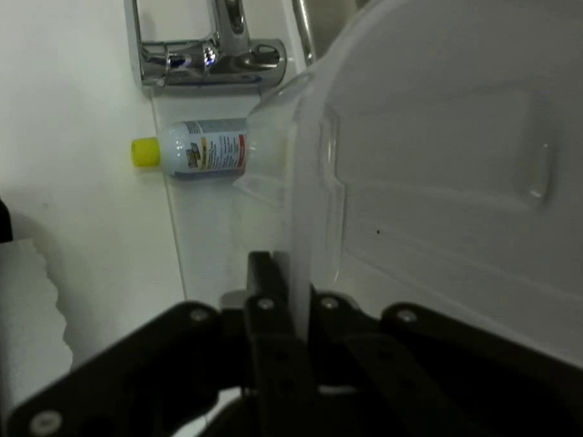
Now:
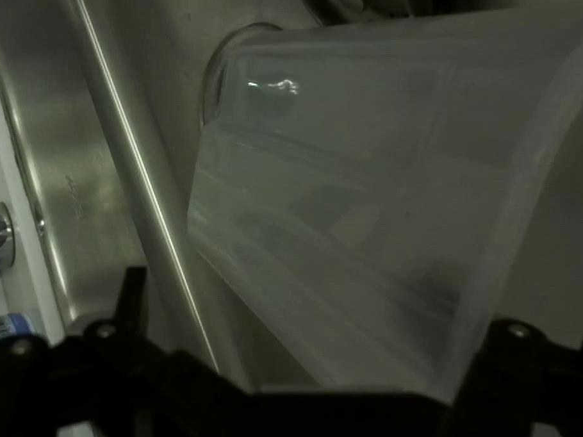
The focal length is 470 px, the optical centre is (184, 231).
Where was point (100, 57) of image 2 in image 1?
out of view
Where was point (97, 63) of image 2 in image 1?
out of view
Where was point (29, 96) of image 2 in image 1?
out of view
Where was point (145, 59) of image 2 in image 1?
out of view
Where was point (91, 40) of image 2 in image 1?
out of view
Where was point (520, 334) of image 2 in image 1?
on the gripper
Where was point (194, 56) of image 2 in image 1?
out of view
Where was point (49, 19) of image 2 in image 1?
out of view
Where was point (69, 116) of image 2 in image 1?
out of view
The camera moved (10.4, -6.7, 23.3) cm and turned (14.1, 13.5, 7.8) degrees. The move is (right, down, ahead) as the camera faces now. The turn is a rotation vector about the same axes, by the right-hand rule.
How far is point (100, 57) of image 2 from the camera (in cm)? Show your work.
Same point in image 1: out of view, so can't triangulate
Depth by eye ≈ 51.1 cm
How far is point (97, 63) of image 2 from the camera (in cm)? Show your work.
Same point in image 1: out of view, so can't triangulate
Depth by eye ≈ 51.2 cm
